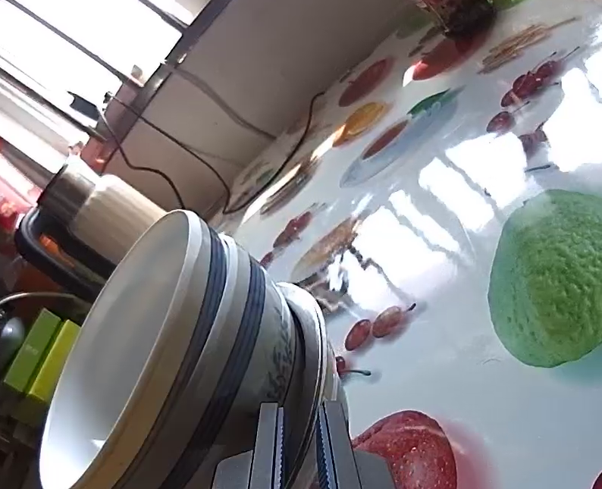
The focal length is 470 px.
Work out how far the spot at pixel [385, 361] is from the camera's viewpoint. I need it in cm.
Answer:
approximately 22.1 cm
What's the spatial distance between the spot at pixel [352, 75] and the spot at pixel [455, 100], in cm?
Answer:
approximately 31.1 cm
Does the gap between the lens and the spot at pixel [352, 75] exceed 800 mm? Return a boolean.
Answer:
false
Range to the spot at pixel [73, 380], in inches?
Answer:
approximately 7.2 in
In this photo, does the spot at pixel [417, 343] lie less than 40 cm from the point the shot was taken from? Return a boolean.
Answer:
true
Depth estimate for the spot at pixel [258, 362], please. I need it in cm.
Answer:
approximately 12.3 cm
